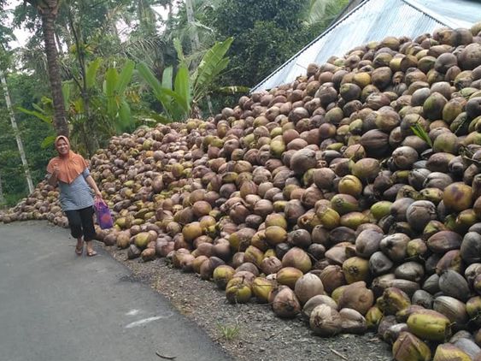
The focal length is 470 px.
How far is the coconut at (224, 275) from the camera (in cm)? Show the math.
Endpoints: (231, 266), (218, 287)
True span ≈ 20.3 cm
Apparent span = √((231 − 218)² + (287 − 266)²) = 25 px
Distance = focal length × true span / apparent span = 470 × 20.3 / 25 = 381.6 cm
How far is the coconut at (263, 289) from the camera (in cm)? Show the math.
Endpoints: (262, 277), (262, 303)
True span ≈ 19.0 cm
Apparent span = 303 − 277 = 26 px
Distance = focal length × true span / apparent span = 470 × 19.0 / 26 = 343.5 cm
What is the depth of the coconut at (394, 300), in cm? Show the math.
Endpoints: (377, 302), (411, 302)
True span ≈ 19.8 cm
Apparent span = 411 − 377 = 34 px
Distance = focal length × true span / apparent span = 470 × 19.8 / 34 = 273.7 cm
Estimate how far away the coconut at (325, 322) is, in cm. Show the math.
Endpoints: (325, 304), (325, 337)
True span ≈ 19.9 cm
Apparent span = 337 − 304 = 33 px
Distance = focal length × true span / apparent span = 470 × 19.9 / 33 = 283.4 cm
